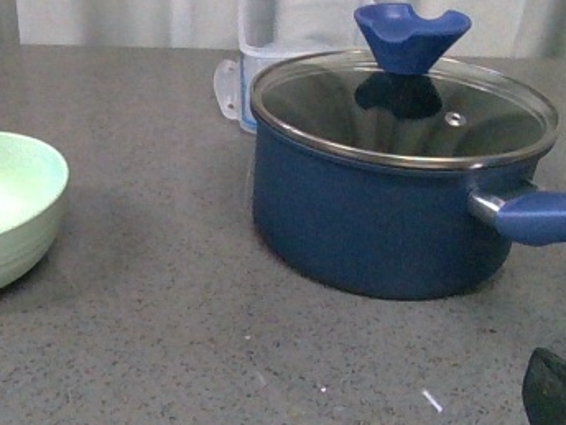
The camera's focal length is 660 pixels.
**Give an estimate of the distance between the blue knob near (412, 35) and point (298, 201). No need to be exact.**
10 cm.

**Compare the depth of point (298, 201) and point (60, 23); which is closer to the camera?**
Point (298, 201).

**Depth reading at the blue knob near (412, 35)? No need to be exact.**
35 cm.

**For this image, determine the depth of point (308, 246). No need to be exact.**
38 cm.

